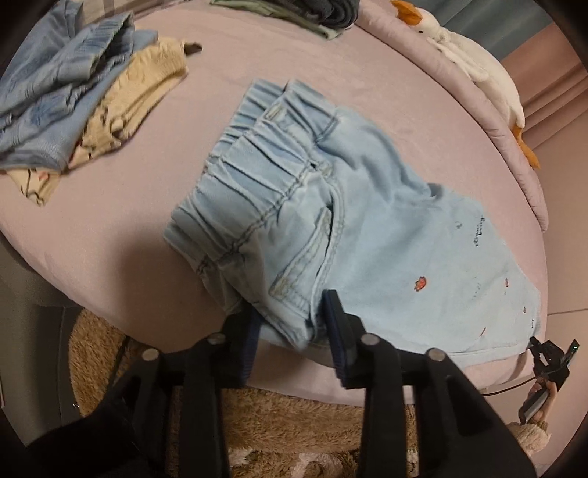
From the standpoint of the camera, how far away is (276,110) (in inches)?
5.86

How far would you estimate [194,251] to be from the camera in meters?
0.11

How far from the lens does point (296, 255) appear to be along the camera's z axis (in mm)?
115

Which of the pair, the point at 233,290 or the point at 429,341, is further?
the point at 429,341

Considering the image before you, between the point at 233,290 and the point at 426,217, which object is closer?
the point at 233,290

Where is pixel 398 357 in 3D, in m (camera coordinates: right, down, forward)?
(0.035, 0.040, 0.063)

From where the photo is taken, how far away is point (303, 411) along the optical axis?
137 mm

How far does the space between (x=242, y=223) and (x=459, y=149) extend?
1.315 feet

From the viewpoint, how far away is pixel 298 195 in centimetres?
12.6

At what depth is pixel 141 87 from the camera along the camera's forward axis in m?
0.11

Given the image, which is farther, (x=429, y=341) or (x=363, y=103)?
(x=363, y=103)

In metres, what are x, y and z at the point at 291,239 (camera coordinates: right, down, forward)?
(-0.001, -0.001, 0.117)

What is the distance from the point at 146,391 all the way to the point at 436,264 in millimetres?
210

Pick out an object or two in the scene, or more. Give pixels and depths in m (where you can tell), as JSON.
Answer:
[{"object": "light blue denim pants", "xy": [349, 220], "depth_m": 0.139}, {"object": "white goose plush", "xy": [474, 62]}, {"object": "brown fuzzy rug", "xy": [294, 422], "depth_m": 0.134}, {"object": "pink bed", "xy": [110, 228], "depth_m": 0.103}]

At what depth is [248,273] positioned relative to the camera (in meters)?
0.11

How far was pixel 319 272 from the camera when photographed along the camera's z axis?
0.12 meters

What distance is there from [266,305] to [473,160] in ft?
1.51

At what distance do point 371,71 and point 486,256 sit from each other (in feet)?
1.02
